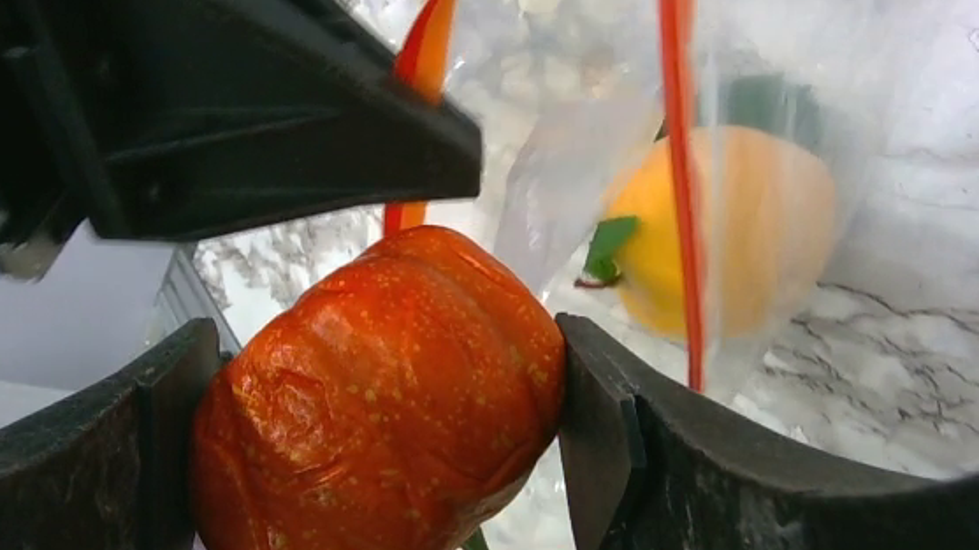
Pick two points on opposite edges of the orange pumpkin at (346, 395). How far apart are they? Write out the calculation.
Physical size ≈ 4.6 cm
Edge pixels: (278, 318), (468, 535)
Size in pixels = √((468 - 278)² + (535 - 318)²) = 288 px
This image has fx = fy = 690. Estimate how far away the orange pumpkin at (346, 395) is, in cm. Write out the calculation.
Depth = focal length · physical size / size in pixels = 690 · 4.6 / 288 = 11.0 cm
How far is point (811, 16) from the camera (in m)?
0.328
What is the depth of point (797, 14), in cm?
33.3
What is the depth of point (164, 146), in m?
0.141
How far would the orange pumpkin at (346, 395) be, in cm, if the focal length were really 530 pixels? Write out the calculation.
Depth = focal length · physical size / size in pixels = 530 · 4.6 / 288 = 8.5 cm
